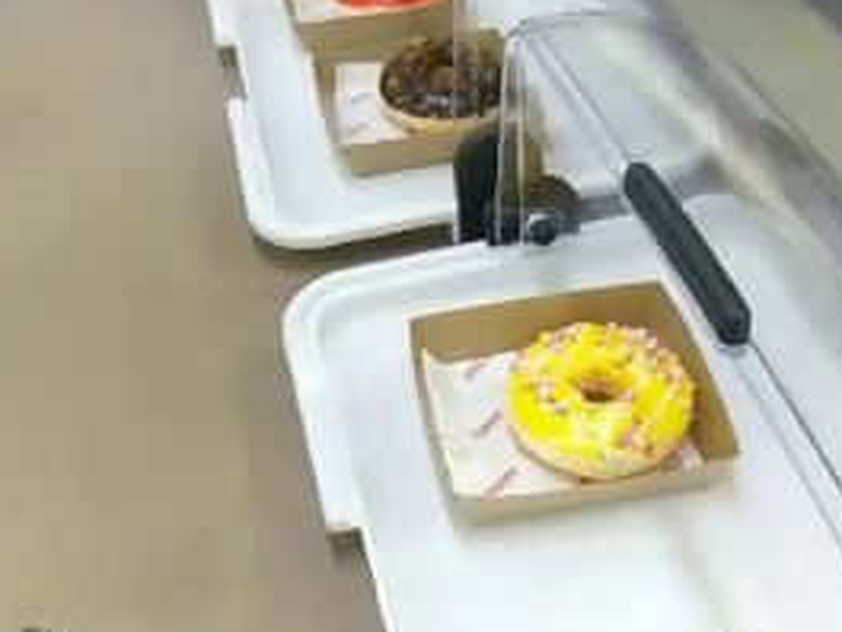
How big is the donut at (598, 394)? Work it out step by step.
True span ~ 9.2 cm
Edges: (508, 402), (693, 402)
Apparent span = 693 - 508 = 185 px
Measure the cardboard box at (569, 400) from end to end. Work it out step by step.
True span ~ 14.7 cm
Edges: (429, 425), (712, 376)
Apparent span = sqrt((712 - 429)**2 + (425 - 376)**2) = 287 px
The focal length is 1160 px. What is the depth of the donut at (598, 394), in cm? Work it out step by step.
Distance = focal length * true span / apparent span = 1160 * 9.2 / 185 = 57.7 cm
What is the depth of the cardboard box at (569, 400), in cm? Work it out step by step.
Distance = focal length * true span / apparent span = 1160 * 14.7 / 287 = 59.4 cm
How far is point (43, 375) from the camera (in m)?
0.677
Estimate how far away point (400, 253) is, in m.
0.712
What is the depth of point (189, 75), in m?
0.913
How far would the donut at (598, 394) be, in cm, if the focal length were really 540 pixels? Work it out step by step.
Distance = focal length * true span / apparent span = 540 * 9.2 / 185 = 26.9 cm
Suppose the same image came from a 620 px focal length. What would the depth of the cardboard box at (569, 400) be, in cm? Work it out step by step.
Distance = focal length * true span / apparent span = 620 * 14.7 / 287 = 31.8 cm
